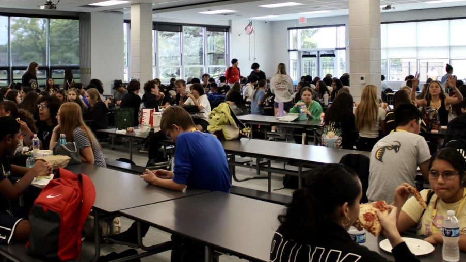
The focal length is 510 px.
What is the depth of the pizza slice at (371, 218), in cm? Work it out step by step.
Edges: (382, 200), (372, 234)
Physical size ≈ 15.3 cm
Apparent size = √((382 - 372)² + (234 - 200)²) = 35 px
Depth = focal length × physical size / apparent size = 510 × 15.3 / 35 = 222.9 cm
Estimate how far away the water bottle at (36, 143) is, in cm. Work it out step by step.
Edges: (35, 134), (35, 154)
Physical size ≈ 19.4 cm
Apparent size = 154 - 134 = 20 px
Depth = focal length × physical size / apparent size = 510 × 19.4 / 20 = 494.7 cm
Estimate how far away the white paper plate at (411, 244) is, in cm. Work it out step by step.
Edges: (379, 242), (434, 249)
Physical size ≈ 25.2 cm
Apparent size = √((434 - 379)² + (249 - 242)²) = 55 px
Depth = focal length × physical size / apparent size = 510 × 25.2 / 55 = 233.7 cm
